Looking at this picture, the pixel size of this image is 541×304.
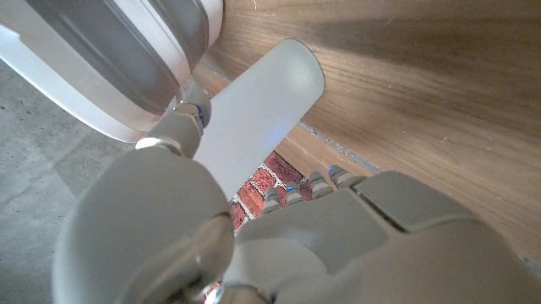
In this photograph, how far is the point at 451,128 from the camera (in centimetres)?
13.0

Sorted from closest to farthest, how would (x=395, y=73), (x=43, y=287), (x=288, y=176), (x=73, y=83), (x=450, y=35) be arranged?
1. (x=450, y=35)
2. (x=395, y=73)
3. (x=73, y=83)
4. (x=288, y=176)
5. (x=43, y=287)

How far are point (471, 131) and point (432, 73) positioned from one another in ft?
0.14

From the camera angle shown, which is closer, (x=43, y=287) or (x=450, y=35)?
(x=450, y=35)

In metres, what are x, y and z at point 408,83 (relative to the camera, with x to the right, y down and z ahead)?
(0.100, -0.048, 0.132)

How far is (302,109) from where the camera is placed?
0.19 meters

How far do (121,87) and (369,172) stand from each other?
0.30 m

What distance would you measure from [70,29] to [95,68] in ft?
0.10

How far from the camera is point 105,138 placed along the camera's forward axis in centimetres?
88.2

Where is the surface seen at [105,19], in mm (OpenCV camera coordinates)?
(-148, -116, 173)

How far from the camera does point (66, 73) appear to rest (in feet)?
0.53

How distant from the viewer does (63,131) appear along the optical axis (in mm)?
783

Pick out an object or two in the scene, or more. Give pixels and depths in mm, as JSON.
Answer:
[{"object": "cup", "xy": [253, 110], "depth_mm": 165}]

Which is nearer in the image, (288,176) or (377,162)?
(377,162)

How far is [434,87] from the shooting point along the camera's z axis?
0.12 metres

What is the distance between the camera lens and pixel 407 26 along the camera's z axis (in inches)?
4.33

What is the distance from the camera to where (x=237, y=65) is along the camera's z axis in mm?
368

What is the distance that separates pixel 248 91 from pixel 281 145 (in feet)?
1.17
